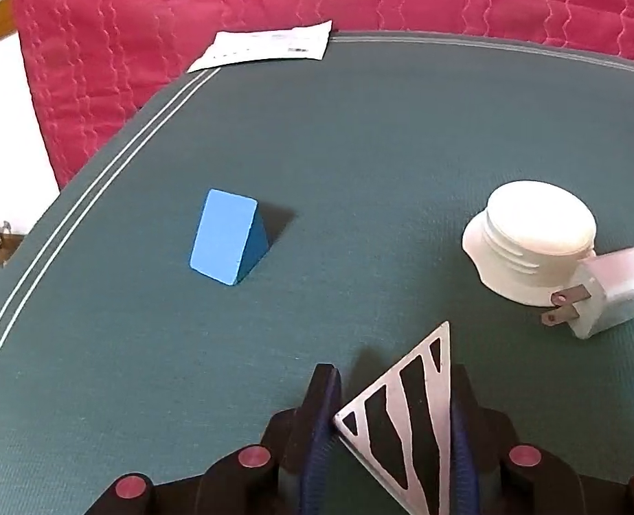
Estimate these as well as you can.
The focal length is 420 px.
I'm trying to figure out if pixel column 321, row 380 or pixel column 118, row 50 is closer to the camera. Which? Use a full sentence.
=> Looking at pixel column 321, row 380 and pixel column 118, row 50, the camera sits closer to pixel column 321, row 380.
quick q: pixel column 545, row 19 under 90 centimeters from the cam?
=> Yes.
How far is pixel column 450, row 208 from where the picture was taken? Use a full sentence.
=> The camera sees pixel column 450, row 208 at a depth of 20.2 centimeters.
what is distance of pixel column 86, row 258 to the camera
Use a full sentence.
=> The estimated depth of pixel column 86, row 258 from the camera is 21.2 centimeters.
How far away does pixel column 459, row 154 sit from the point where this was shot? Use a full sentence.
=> The distance between the lens and pixel column 459, row 154 is 23.6 centimeters.
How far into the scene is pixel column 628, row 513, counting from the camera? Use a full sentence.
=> Along the camera's viewing axis, pixel column 628, row 513 is 5.2 centimeters out.
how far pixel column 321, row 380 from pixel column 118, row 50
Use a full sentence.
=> The segment joining pixel column 321, row 380 and pixel column 118, row 50 has a length of 61.0 centimeters.
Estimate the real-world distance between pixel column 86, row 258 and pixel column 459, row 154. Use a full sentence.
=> The Euclidean distance from pixel column 86, row 258 to pixel column 459, row 154 measures 22.3 centimeters.
